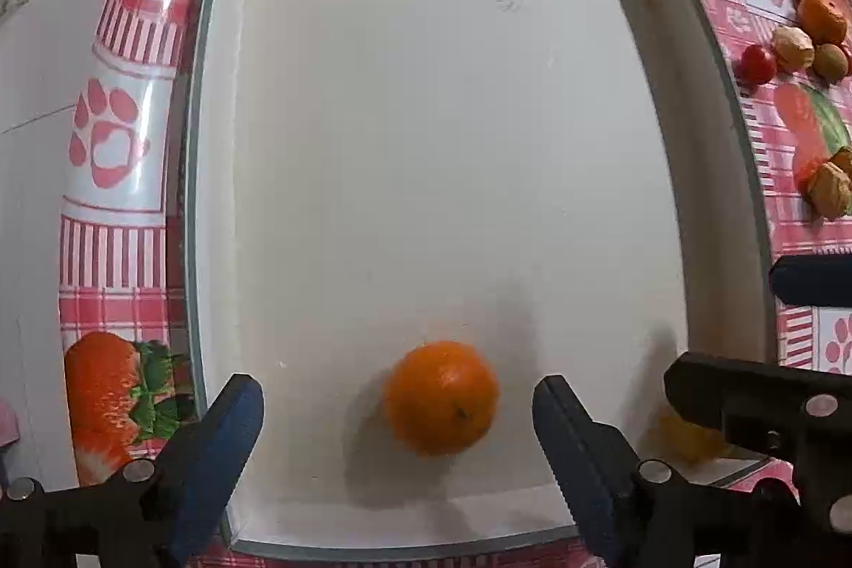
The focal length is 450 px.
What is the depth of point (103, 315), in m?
0.15
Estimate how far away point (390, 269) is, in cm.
16.4
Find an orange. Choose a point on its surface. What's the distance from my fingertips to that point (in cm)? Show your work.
Where the fingertips would meet: pixel (396, 379), depth ~ 13.1 cm
Orange: pixel (442, 390), depth ~ 13.1 cm
Ahead = object depth - fingertip depth = 13.1 - 13.1 = 0.0 cm
Right of the fingertips ~ 1.4 cm
Down from the fingertips ~ 0.4 cm
Distance = sqrt(ahead**2 + right**2 + down**2) = sqrt(0.0**2 + 1.4**2 + 0.4**2) = 1.5 cm
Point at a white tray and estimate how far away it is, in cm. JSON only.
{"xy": [463, 113], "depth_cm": 16.9}
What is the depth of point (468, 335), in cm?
16.1
